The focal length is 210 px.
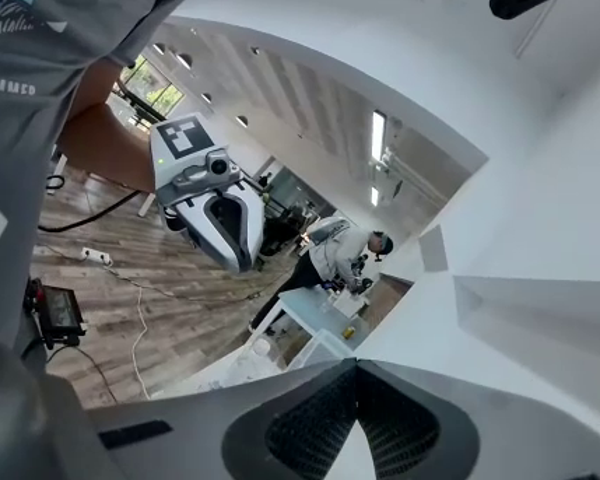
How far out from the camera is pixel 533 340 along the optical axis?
28.1 cm

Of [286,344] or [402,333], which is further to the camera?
[286,344]

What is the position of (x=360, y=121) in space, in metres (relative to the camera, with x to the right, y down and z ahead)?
(1.111, -2.452, 3.955)

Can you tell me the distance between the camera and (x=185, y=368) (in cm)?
125.7

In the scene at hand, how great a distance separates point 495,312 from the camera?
0.497 meters

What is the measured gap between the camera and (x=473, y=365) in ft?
1.416

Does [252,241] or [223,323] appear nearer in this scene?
[252,241]

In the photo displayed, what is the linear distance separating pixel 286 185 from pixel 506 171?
647.1cm

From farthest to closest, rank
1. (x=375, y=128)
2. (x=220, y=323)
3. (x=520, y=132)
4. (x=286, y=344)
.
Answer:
(x=375, y=128) → (x=286, y=344) → (x=220, y=323) → (x=520, y=132)

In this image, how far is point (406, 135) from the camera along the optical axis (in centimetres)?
273.6

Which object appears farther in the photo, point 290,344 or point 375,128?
point 375,128

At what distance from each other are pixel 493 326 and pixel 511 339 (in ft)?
0.385

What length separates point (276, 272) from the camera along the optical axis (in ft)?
14.266

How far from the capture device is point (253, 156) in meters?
7.223

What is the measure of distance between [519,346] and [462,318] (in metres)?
0.360

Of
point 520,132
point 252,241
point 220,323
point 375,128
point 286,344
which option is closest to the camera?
point 252,241

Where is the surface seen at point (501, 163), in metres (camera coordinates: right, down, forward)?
(0.965, -0.424, 0.733)

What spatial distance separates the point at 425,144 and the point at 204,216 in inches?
130.86

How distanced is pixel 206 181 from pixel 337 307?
1.954 meters

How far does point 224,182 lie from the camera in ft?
0.876

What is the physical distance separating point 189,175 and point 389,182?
13.494 ft

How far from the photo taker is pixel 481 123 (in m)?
0.800

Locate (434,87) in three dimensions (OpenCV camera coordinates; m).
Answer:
(0.688, -0.889, 0.907)
